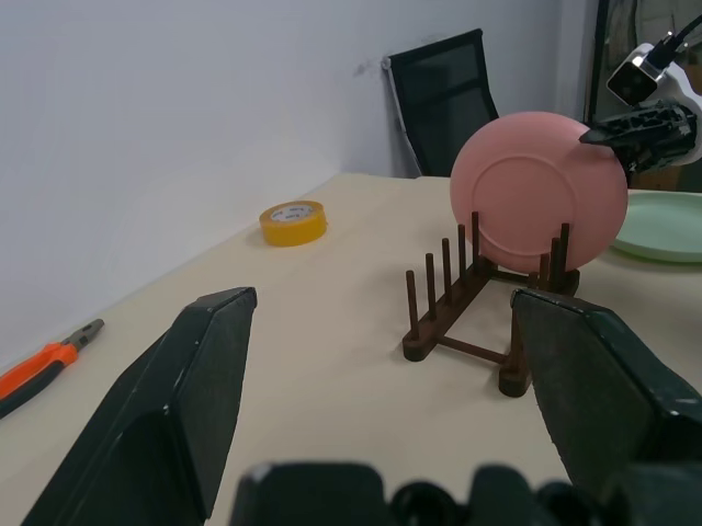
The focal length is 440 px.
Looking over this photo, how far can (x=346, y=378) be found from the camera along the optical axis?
38.6 centimetres

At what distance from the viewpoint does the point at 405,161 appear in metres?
1.114

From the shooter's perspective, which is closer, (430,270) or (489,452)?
(489,452)

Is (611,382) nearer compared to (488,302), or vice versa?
(611,382)

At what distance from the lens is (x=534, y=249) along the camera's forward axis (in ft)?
1.423

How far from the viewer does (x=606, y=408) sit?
6.9 centimetres

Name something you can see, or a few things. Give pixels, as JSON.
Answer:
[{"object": "black chair", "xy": [444, 104]}]

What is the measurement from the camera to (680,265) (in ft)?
1.541

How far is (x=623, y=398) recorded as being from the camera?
2.56 inches

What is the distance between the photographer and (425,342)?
39.2 centimetres

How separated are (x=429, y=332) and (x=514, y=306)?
301mm

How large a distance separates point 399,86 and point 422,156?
172mm

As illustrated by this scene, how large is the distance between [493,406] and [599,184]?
0.213 meters

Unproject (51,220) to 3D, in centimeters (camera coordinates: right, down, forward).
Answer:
(-35.0, -5.1, 49.9)

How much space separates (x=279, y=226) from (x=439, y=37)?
805 mm

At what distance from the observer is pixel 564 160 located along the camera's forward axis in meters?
0.383

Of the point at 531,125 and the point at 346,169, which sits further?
the point at 346,169

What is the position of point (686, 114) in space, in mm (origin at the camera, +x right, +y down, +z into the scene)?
(291, -131, 373)
